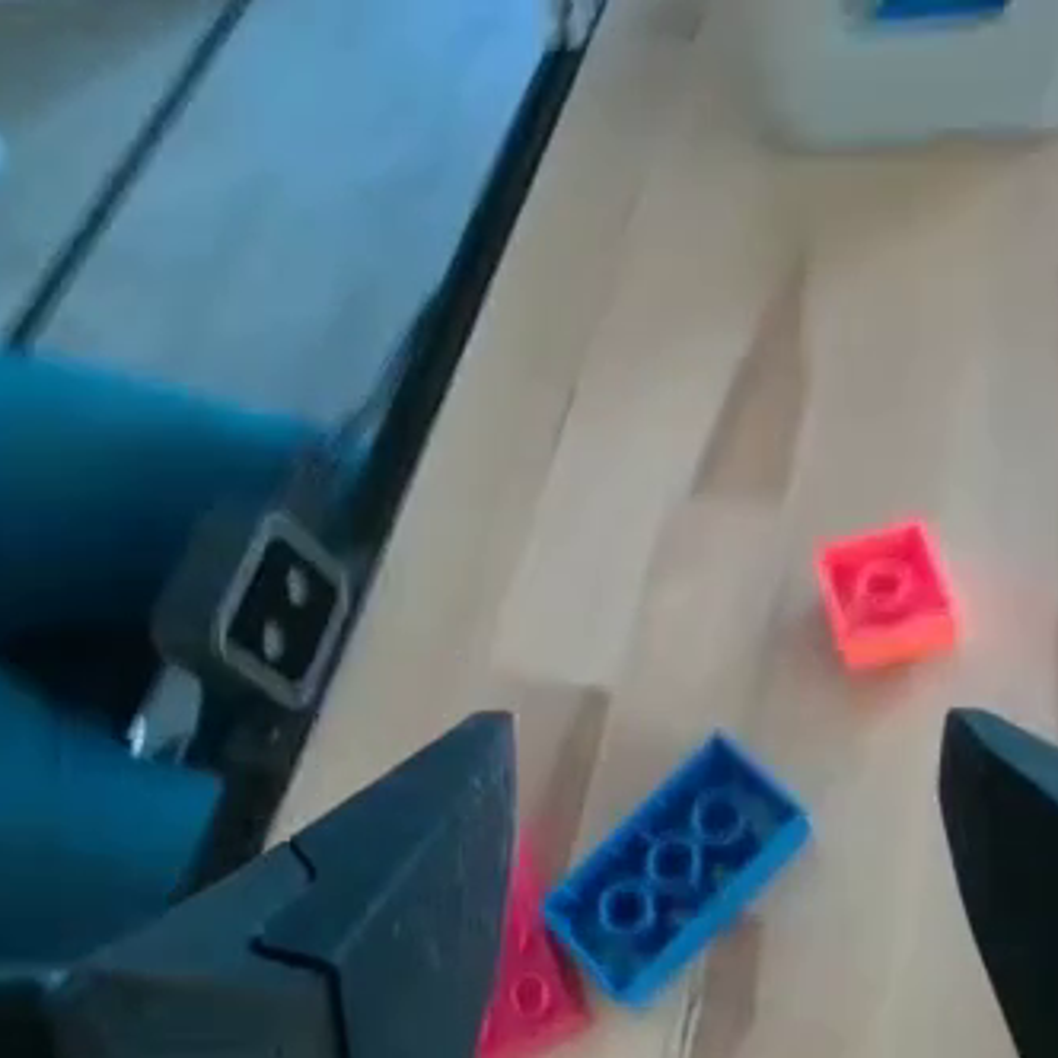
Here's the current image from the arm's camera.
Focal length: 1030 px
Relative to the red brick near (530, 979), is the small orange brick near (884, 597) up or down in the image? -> up
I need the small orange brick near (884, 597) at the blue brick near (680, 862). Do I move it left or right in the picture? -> left
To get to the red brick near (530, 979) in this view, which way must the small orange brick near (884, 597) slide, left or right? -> left
